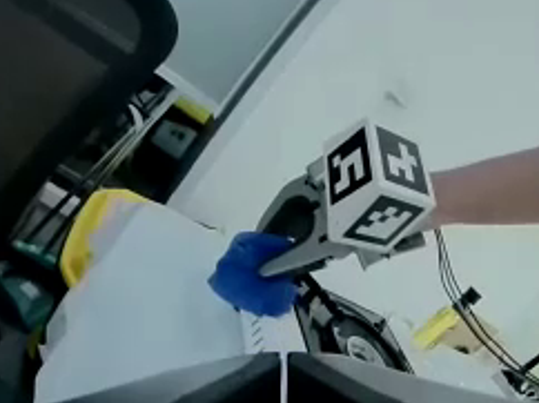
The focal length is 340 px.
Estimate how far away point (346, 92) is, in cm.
104.6
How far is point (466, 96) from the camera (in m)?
1.13
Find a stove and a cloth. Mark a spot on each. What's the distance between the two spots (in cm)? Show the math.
Stove: pixel (339, 328), depth ≈ 38.6 cm
Cloth: pixel (243, 277), depth ≈ 35.4 cm
Difference across the image ≈ 13.3 cm
Depth difference = 38.6 − 35.4 = 3.2 cm
Total distance = √(difference across the image² + depth difference²) = √(13.3² + 3.2²) = 13.7 cm
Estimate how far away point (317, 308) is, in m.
0.39
